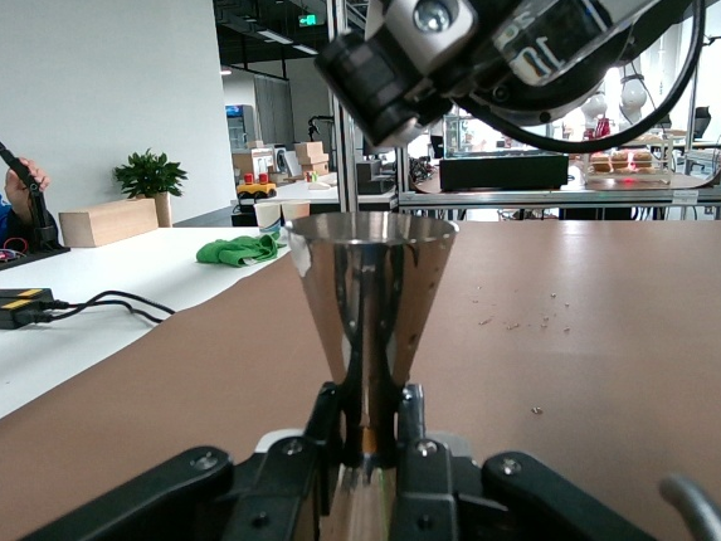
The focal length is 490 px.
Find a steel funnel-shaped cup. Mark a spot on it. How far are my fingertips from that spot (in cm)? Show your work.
Where the fingertips would meet: pixel (370, 429), depth: about 16.4 cm
Steel funnel-shaped cup: pixel (370, 267), depth: about 11.6 cm
Ahead = object depth - fingertip depth = 11.6 - 16.4 = -4.8 cm
Right of the fingertips: about 0.3 cm
Down from the fingertips: about -5.7 cm
Straight-line distance = sqrt(ahead^2 + right^2 + down^2) = sqrt((-4.8)^2 + 0.3^2 + (-5.7)^2) = 7.5 cm
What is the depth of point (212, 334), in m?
0.613
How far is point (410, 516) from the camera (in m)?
0.087
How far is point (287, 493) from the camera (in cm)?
9.5
